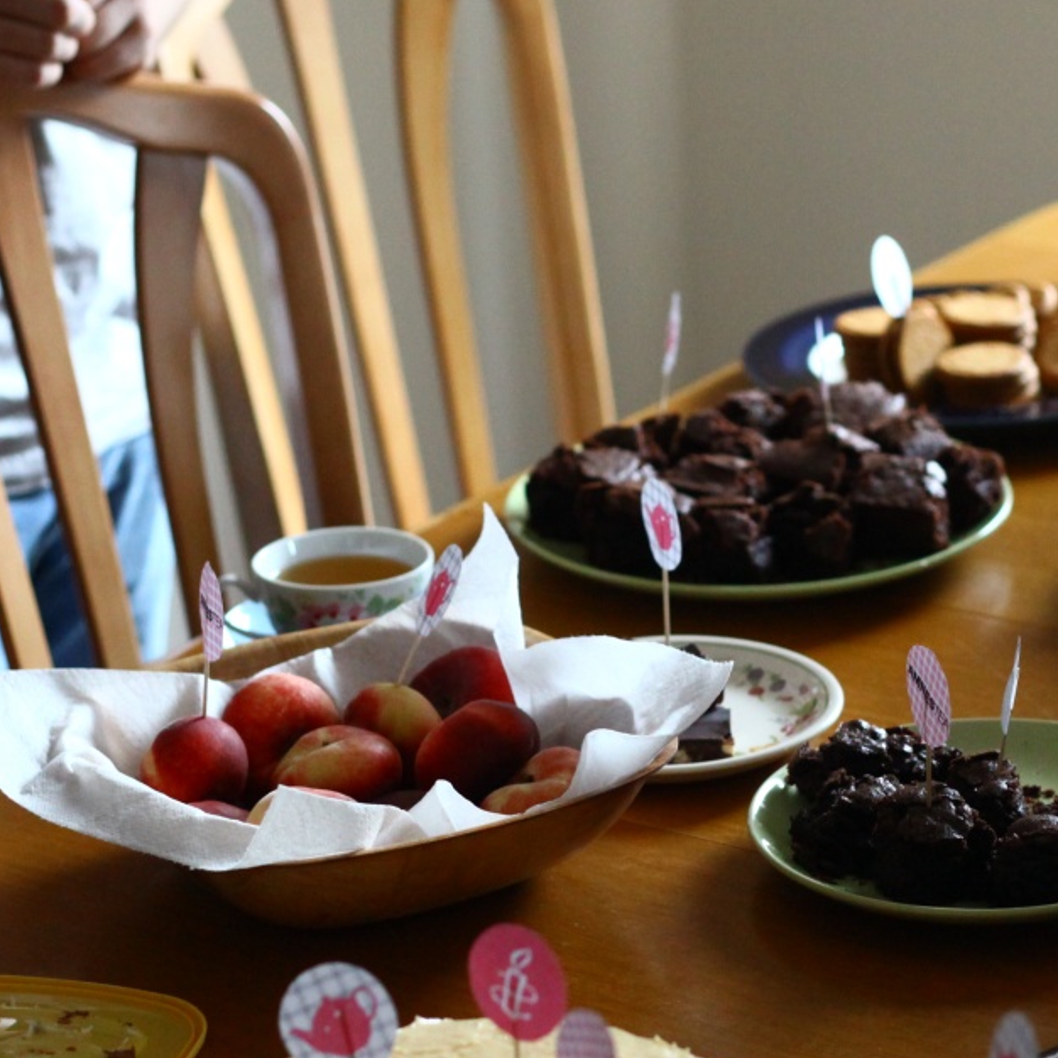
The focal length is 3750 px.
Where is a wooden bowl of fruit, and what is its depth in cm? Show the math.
Position in the image: (409, 861)
Edges: (203, 872), (609, 823)
Apparent span = √((609 − 203)² + (872 − 823)²) = 409 px
Actual span ≈ 16.3 cm
Distance = focal length × actual span ÷ apparent span = 3750 × 16.3 ÷ 409 = 149.4 cm
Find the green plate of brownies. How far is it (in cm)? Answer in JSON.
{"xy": [1035, 766], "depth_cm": 163.1}
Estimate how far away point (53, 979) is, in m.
1.497
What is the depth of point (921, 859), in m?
1.491
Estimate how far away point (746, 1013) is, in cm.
145.7
